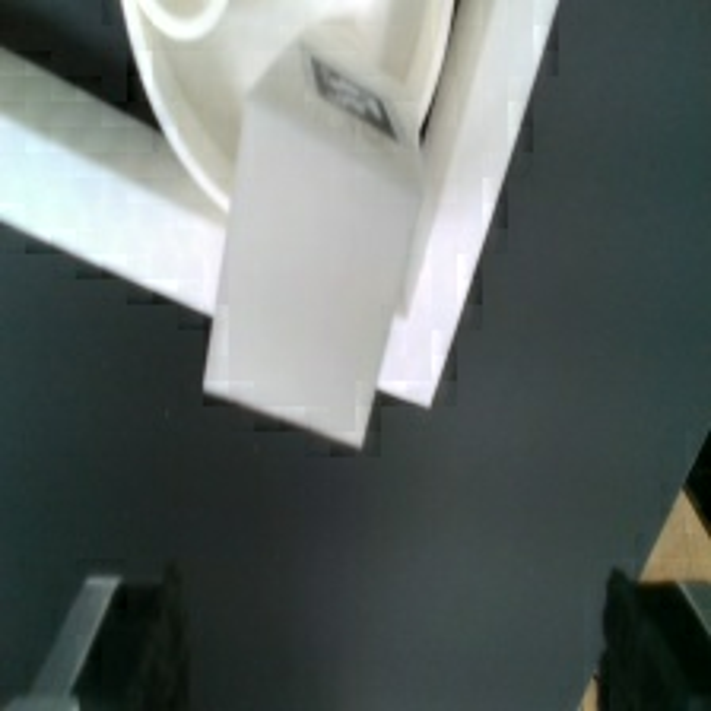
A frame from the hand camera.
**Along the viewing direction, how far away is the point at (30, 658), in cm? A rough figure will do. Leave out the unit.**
26

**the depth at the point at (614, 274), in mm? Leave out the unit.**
234

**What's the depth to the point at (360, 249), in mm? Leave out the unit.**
101

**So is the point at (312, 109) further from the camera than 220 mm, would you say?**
no

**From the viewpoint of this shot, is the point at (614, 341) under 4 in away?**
no

